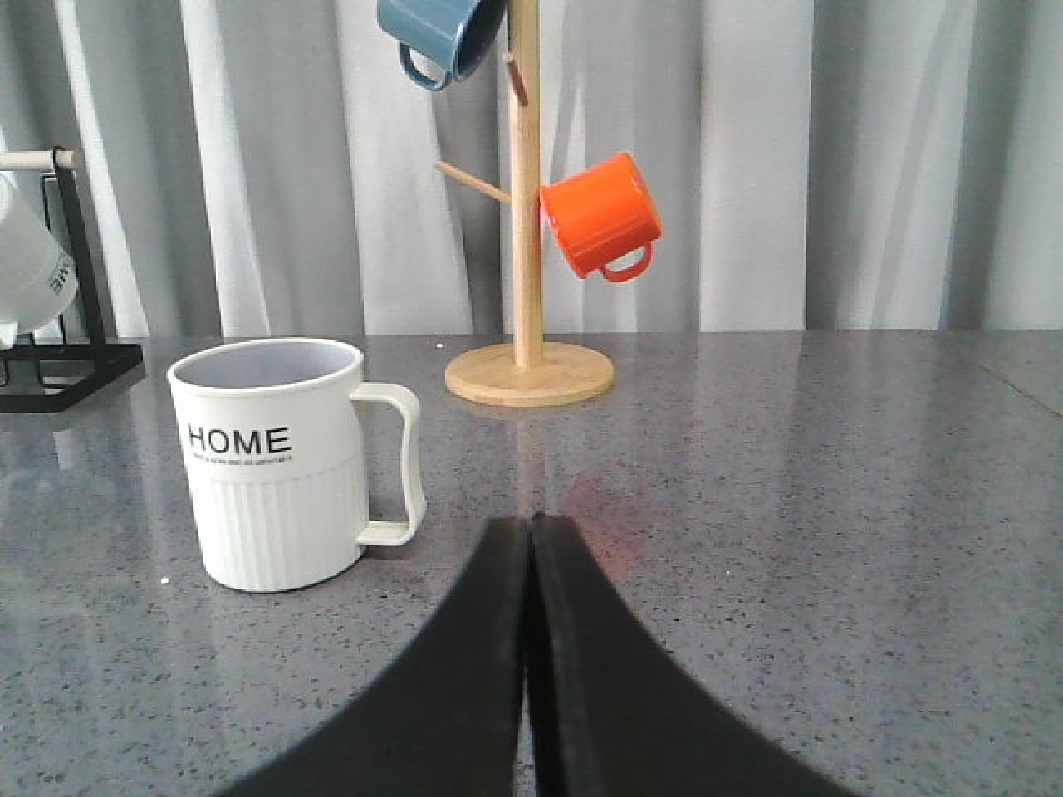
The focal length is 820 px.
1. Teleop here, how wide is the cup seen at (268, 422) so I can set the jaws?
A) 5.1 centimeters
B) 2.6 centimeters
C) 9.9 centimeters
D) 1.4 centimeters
C)
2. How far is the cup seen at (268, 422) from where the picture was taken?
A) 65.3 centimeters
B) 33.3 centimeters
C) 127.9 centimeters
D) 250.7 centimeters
B)
